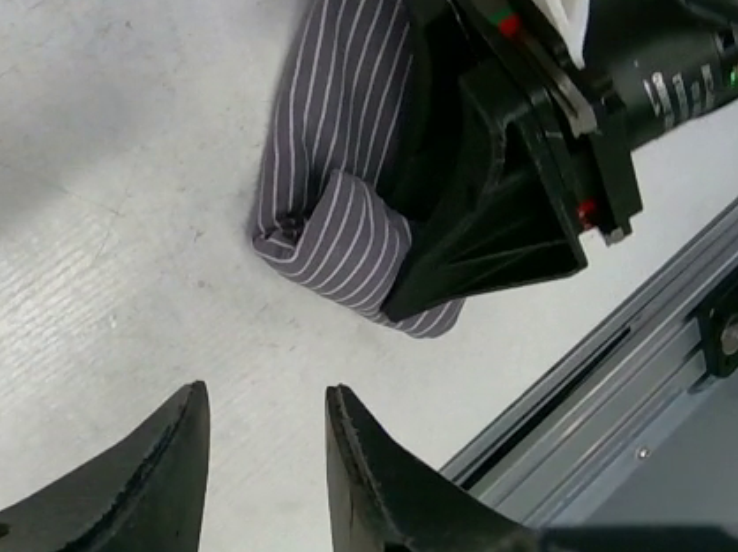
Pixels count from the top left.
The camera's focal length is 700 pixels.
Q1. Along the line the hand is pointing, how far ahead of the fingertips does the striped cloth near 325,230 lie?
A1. Roughly 11.0 centimeters

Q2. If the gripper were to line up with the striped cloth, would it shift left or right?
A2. Right

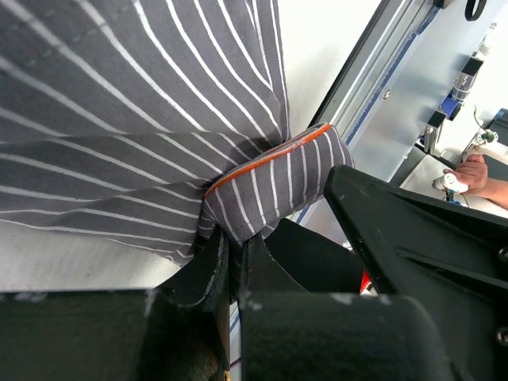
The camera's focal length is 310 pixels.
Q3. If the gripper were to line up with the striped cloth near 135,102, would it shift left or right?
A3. Left

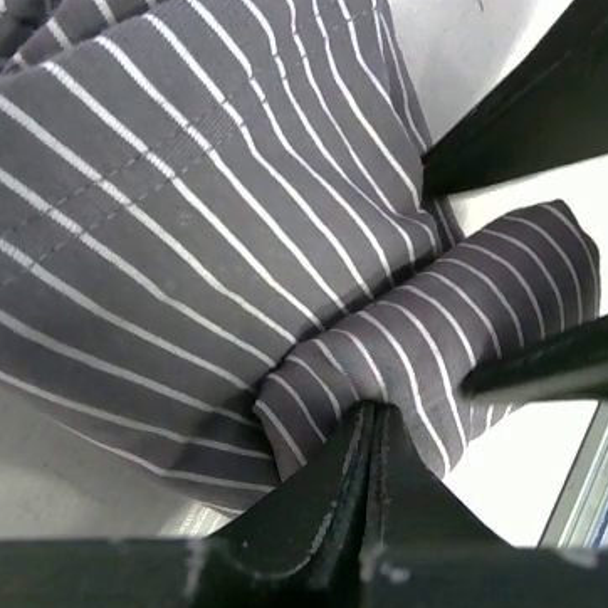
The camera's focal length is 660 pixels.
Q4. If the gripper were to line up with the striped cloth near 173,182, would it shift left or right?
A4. Left

